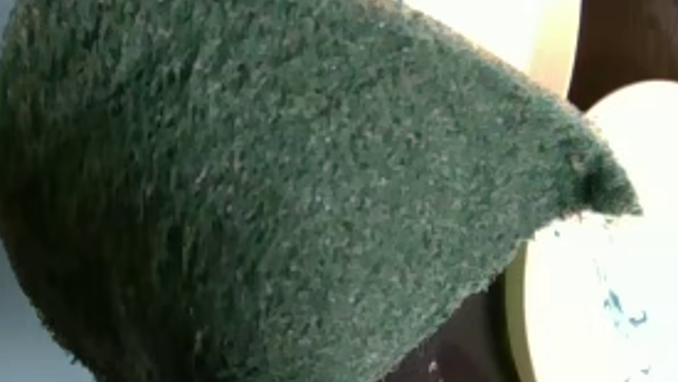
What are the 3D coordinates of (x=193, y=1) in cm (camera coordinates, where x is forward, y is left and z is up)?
(7.9, 1.5, 1.9)

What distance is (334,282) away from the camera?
0.264 feet

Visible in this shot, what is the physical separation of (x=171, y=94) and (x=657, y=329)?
1.209 ft

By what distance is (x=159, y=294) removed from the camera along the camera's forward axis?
79mm

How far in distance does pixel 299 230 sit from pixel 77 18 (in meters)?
0.031

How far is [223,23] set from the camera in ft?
0.259

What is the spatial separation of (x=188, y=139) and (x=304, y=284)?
18mm

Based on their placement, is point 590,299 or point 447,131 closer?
point 447,131

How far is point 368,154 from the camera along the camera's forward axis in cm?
8.2

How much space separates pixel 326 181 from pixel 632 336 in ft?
1.125

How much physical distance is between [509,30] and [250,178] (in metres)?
0.263

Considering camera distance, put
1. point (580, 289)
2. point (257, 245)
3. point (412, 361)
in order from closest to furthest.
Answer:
1. point (257, 245)
2. point (412, 361)
3. point (580, 289)

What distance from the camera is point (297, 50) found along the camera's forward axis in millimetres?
80

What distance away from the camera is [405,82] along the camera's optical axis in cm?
8.3

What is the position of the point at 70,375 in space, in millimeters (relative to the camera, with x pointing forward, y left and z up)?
(204, 71, -49)

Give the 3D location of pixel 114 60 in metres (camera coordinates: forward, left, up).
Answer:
(0.079, 0.023, 0.013)

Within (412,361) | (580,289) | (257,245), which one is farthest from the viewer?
(580,289)

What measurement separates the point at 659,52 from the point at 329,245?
0.387 m

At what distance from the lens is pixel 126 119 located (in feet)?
0.258

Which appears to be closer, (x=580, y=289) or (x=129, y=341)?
(x=129, y=341)

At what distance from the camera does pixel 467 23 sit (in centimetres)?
30.5

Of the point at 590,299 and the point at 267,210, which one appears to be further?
the point at 590,299

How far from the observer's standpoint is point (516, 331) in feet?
1.061
